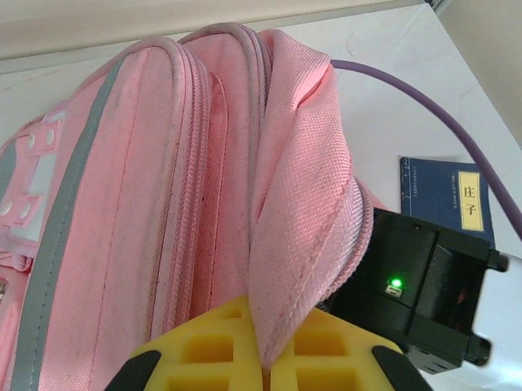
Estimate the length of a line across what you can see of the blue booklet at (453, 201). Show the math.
Real size ≈ 13.4 cm
Opposite edges: (401, 197), (489, 205)
Size in the image = √((489 - 401)² + (205 - 197)²) = 88 px
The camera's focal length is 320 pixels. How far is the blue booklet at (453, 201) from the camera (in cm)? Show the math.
Distance = focal length · real size / size in the image = 320 · 13.4 / 88 = 48.7 cm
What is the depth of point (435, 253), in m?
0.163
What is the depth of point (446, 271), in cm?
16.0
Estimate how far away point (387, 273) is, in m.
0.163
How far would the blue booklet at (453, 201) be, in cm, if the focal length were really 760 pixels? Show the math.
Distance = focal length · real size / size in the image = 760 · 13.4 / 88 = 115.7 cm
